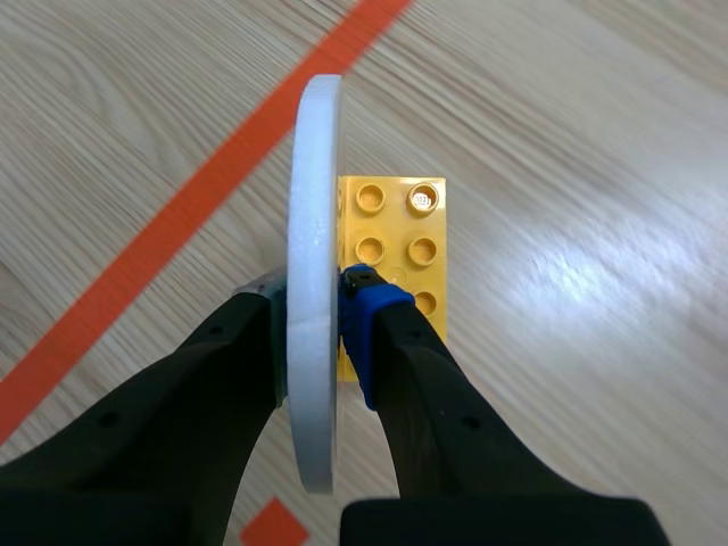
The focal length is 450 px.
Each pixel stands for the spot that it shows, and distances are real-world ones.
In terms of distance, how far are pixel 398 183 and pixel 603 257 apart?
88mm

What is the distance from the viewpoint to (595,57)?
187 millimetres

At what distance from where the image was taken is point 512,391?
0.542 ft

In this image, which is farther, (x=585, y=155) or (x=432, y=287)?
(x=585, y=155)

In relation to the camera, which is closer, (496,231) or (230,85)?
(496,231)

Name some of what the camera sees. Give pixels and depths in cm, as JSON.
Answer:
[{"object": "card", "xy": [315, 262], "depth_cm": 8.0}]

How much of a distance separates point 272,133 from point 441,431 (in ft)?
0.544

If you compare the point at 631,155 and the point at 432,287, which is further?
the point at 631,155

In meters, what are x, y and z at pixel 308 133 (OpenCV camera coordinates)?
(-0.012, -0.027, 0.086)

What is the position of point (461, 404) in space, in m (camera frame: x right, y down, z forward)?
(0.014, 0.021, 0.070)

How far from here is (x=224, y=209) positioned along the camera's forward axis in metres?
0.192

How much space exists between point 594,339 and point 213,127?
18.3 centimetres

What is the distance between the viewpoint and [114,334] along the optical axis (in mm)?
186

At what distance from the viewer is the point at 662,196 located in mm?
173

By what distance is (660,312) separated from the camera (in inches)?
6.50

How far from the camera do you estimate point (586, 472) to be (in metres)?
0.157

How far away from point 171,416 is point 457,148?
0.154 meters

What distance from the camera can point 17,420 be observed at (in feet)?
0.601
